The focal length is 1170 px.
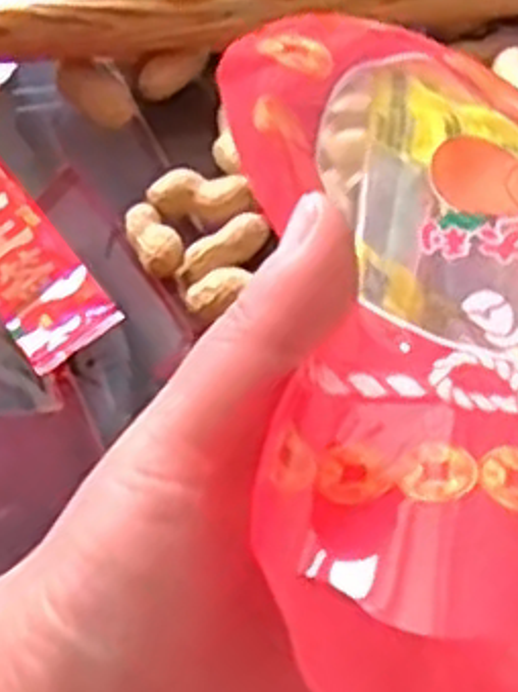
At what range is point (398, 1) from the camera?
1.391 feet

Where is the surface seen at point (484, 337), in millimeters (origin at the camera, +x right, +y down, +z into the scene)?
(46, -2, 242)

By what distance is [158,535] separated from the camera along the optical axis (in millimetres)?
209

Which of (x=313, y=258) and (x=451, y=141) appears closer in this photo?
(x=313, y=258)

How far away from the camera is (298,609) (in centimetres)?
20.2

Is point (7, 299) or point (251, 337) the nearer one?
point (251, 337)

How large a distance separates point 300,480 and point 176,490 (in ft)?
0.075

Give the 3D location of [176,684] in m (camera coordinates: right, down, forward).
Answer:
(-0.015, 0.063, 0.219)

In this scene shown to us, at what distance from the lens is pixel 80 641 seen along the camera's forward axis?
210 mm

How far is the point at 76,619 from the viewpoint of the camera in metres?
0.210

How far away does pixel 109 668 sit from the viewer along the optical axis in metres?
0.211

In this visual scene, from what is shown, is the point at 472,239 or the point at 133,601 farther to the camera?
the point at 472,239

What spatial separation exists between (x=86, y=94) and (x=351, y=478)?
251 millimetres

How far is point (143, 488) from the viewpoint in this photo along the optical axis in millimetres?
212

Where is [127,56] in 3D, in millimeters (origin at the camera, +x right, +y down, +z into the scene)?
(-49, -107, 427)

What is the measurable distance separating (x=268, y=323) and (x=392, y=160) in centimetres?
9.5

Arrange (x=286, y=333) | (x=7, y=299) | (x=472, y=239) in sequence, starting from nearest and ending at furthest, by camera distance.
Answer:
1. (x=286, y=333)
2. (x=472, y=239)
3. (x=7, y=299)

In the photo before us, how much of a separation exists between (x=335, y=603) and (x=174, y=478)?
0.036 meters

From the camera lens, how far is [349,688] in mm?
211

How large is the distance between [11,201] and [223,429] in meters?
0.224

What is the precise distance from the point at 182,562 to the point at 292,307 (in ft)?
0.163

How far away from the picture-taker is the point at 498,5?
432 millimetres

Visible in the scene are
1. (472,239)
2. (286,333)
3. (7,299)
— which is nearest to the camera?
(286,333)
